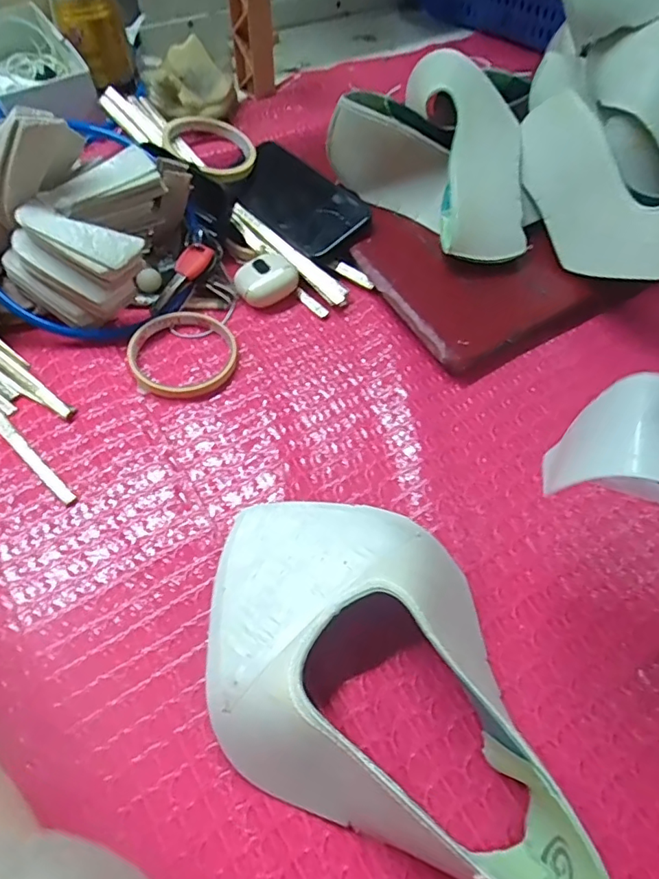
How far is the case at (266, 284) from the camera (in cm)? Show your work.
Edges: (239, 296), (293, 265)
Actual size ≈ 5.5 cm
Size in pixels = √((293 − 239)² + (296 − 265)²) = 62 px
Focal length ≈ 520 px
Distance = focal length × actual size ÷ size in pixels = 520 × 5.5 ÷ 62 = 46.1 cm
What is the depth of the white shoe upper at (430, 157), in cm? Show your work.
Edges: (448, 48), (448, 255)
Actual size ≈ 19.4 cm
Size in pixels = 255 − 48 = 207 px
Distance = focal length × actual size ÷ size in pixels = 520 × 19.4 ÷ 207 = 48.7 cm
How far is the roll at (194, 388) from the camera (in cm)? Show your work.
Edges: (126, 355), (239, 355)
Actual size ≈ 9.2 cm
Size in pixels = 239 − 126 = 113 px
Distance = focal length × actual size ÷ size in pixels = 520 × 9.2 ÷ 113 = 42.3 cm
